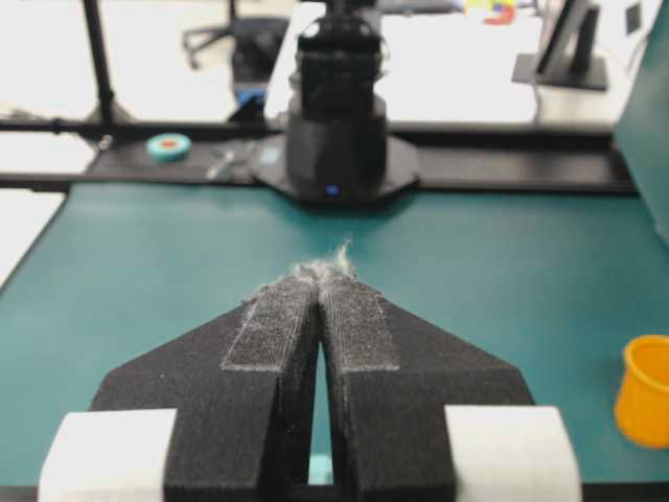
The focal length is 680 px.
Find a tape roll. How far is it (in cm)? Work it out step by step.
Location: (166, 146)
Edge pixels: (146, 147), (190, 147)
Size in pixels = 190 - 146 = 44 px
Physical size ~ 5.5 cm
Distance from the camera = focal length * physical size / size in pixels = 680 * 5.5 / 44 = 85.0 cm
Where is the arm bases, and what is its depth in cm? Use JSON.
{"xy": [337, 135], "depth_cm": 75.0}
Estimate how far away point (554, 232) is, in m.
0.75
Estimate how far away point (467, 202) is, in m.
0.80
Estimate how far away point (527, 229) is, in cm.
74.9
